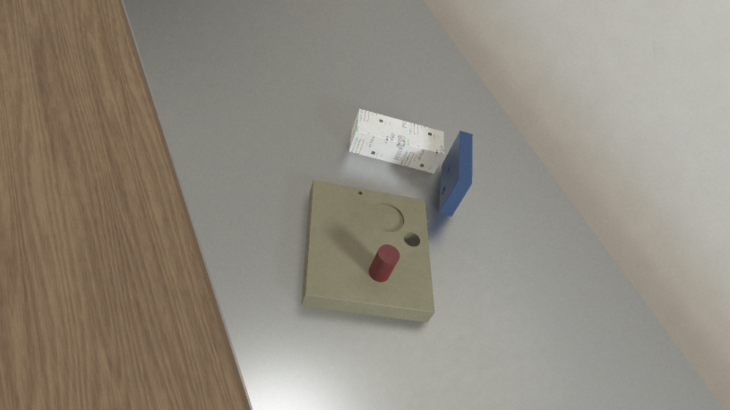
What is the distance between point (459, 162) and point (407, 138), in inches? Approximately 4 inches.
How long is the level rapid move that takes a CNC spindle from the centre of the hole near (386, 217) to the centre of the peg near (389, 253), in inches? Approximately 4 inches.
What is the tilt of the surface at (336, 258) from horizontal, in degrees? Approximately 0 deg.
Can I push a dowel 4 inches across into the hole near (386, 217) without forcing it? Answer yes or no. No.
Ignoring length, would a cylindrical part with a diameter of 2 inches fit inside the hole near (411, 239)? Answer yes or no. No.
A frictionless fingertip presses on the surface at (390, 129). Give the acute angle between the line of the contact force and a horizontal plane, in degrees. Approximately 90 deg.
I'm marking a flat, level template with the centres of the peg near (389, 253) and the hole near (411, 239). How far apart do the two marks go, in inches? Approximately 3 inches.
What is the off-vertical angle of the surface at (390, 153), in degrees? Approximately 0 deg.
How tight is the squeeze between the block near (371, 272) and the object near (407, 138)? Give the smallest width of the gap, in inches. Approximately 3 inches.
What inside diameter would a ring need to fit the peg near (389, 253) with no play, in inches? Approximately 1 inch.
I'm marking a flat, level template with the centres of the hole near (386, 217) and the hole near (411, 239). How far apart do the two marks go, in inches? Approximately 2 inches.
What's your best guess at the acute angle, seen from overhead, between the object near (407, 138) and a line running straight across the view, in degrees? Approximately 5 deg.
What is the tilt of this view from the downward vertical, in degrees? Approximately 43 deg.
